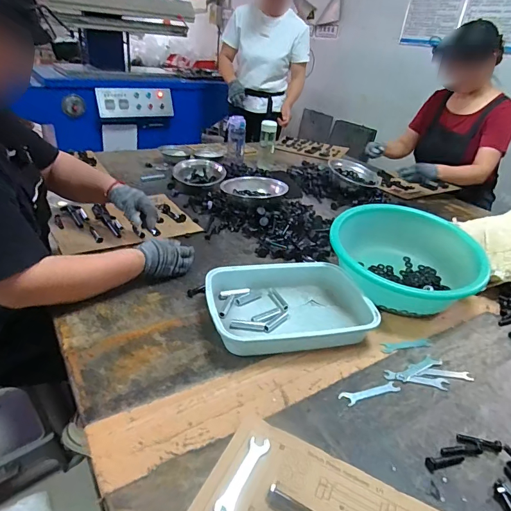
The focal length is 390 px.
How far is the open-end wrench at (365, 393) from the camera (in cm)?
65.1
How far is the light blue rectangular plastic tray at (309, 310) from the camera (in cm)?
79.4
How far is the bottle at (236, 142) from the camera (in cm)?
166.3
